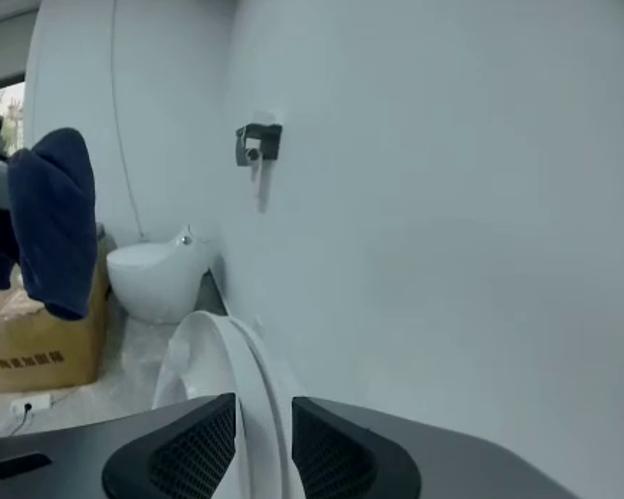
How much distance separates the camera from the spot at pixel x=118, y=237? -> ~1309 mm
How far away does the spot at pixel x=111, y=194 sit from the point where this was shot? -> ~1201 mm
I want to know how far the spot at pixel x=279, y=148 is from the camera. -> ~685 mm
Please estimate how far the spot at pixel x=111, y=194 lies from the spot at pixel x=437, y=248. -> ~1911 mm
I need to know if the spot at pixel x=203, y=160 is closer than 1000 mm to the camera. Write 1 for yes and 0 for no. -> 0
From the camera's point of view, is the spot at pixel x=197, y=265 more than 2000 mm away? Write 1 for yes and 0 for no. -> 0
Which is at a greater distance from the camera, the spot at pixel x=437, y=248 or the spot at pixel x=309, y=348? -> the spot at pixel x=309, y=348
